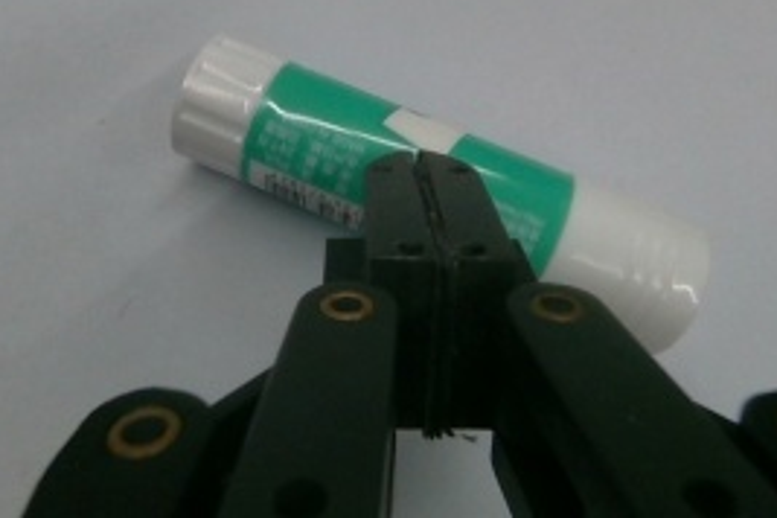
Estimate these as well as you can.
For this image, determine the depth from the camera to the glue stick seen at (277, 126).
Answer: 0.114 metres or so.
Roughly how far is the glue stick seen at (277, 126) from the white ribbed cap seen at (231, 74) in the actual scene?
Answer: That's roughly 0.013 metres.
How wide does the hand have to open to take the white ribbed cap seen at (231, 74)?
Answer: Roughly 0.014 metres.
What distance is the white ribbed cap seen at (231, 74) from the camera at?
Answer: About 0.117 metres.
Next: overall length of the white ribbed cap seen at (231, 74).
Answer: It's about 0.024 metres long.
